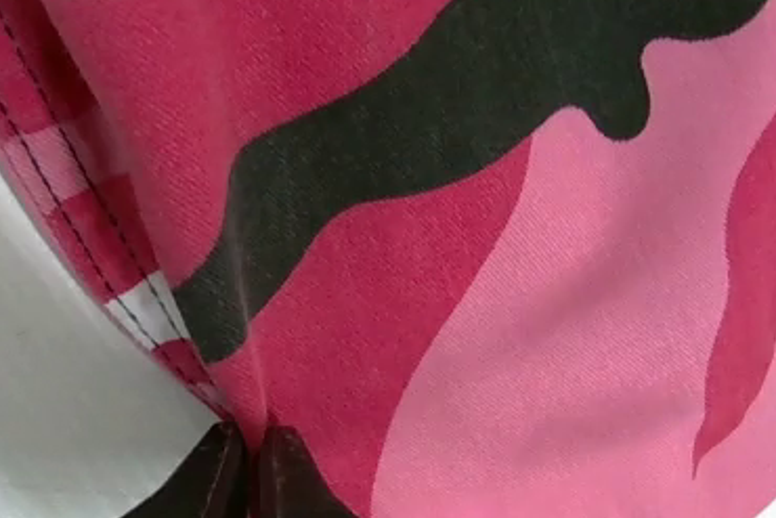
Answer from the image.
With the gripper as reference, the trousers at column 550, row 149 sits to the right.
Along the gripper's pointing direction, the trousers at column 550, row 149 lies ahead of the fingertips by 1.5in.
